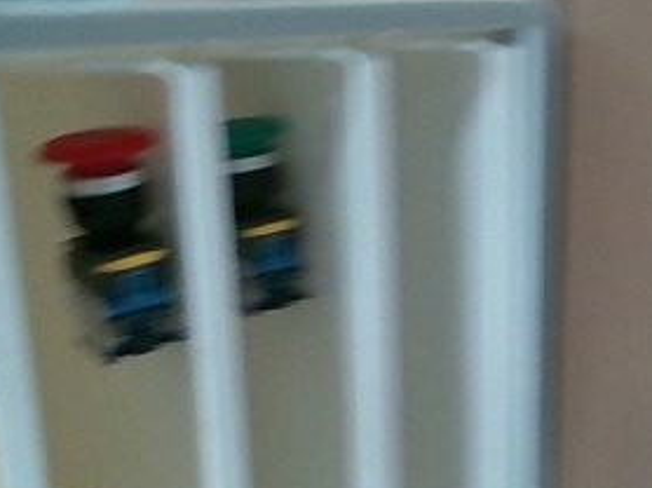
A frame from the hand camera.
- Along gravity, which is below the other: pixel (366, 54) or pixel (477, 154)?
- Of pixel (366, 54) and pixel (477, 154), pixel (477, 154) is lower.
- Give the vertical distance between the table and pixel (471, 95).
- Relative to the table, the height of pixel (471, 95) is 1.2 in.
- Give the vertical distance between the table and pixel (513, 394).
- Relative to the table, the height of pixel (513, 394) is 0.7 in.
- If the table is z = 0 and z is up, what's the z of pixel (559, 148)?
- Measured up from the table, pixel (559, 148) is at 0.0 in.
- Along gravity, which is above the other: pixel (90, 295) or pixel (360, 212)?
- The one that's higher is pixel (90, 295).
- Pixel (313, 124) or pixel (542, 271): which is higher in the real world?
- The one that's higher is pixel (313, 124).
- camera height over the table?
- The camera is 11.0 in above the table.
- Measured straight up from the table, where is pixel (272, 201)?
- Relative to the table, the height of pixel (272, 201) is 3.8 in.
